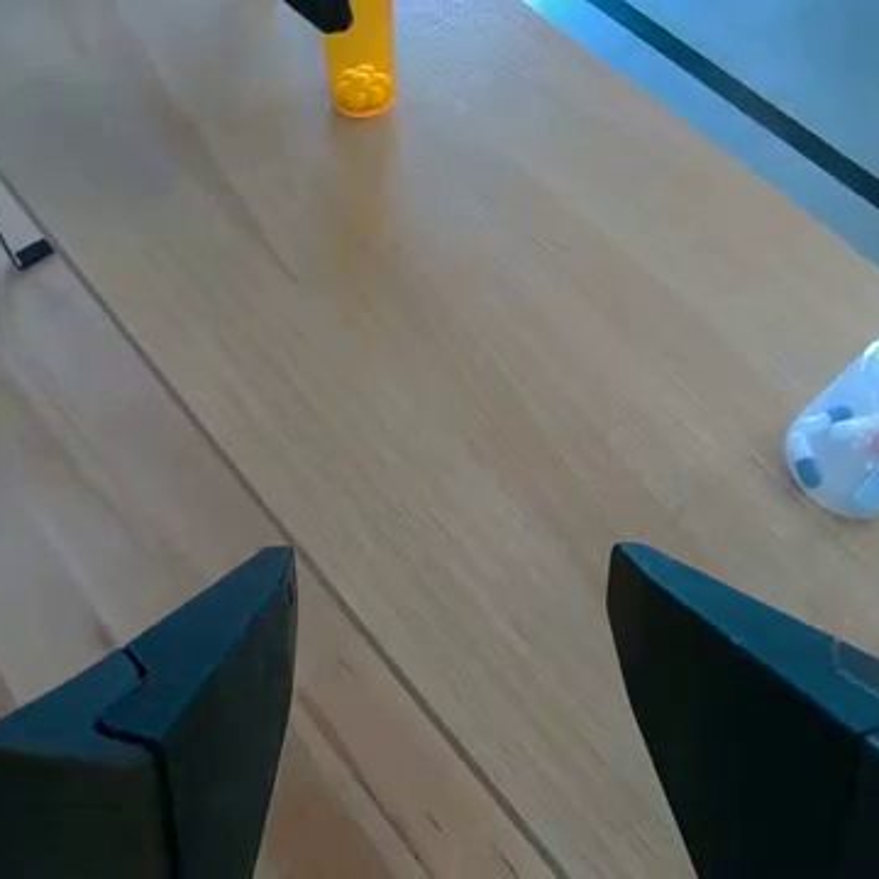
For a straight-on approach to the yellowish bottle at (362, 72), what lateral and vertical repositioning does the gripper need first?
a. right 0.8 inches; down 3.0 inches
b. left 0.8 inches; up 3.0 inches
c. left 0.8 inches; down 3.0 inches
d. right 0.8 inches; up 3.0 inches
b
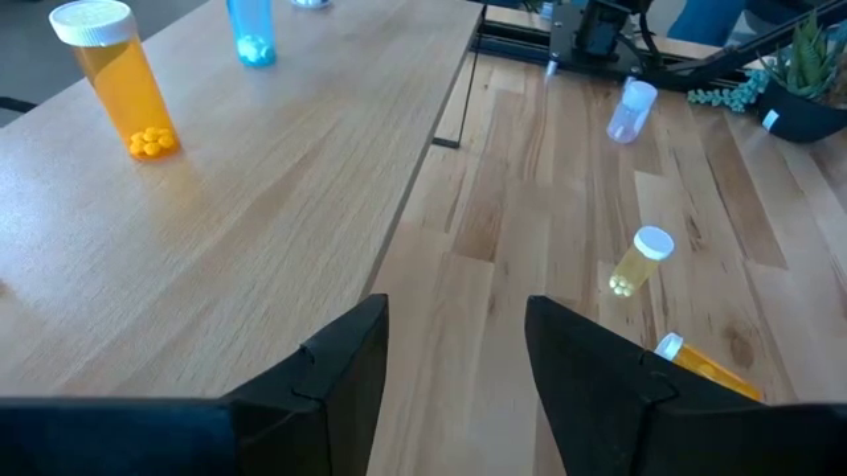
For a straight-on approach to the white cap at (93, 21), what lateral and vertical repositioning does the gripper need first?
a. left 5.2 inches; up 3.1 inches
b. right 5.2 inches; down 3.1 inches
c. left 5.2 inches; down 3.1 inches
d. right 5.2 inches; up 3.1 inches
a
